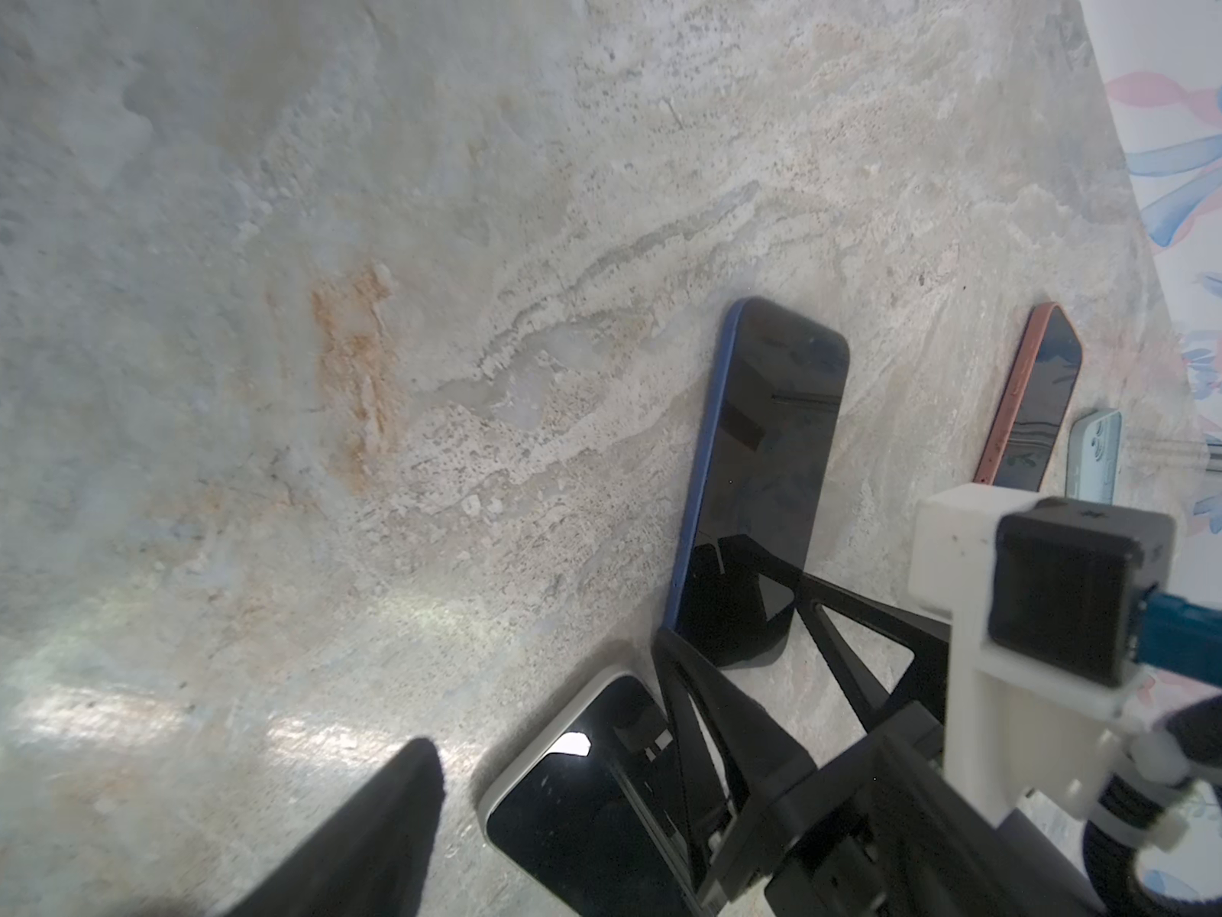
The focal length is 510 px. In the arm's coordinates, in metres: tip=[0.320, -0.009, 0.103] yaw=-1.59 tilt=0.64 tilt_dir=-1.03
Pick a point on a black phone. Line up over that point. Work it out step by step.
Black phone: pixel (777, 380)
Where the gripper would land: (501, 596)
Offset right in the image ≈ 0.115 m
Offset up in the image ≈ 0.068 m
Image right, in the arm's axes = (cos(yaw), sin(yaw)) = (cos(-1.59), sin(-1.59)) = (-0.019, -1.000)
Image up, in the arm's axes = (-sin(yaw), cos(yaw)) = (1.000, -0.019)
Move = offset right × image right + offset up × image up = 0.115 × (-0.019, -1.000) + 0.068 × (1.000, -0.019) = (0.066, -0.116) m
Target = tip + move = (0.320, -0.009) + (0.066, -0.116) = (0.386, -0.125) m
Length of the move = √(0.066² + (-0.116)²) = 0.133 m
Lined up already (within 0.02 m)? 0.133 ≥ 0.02, so no
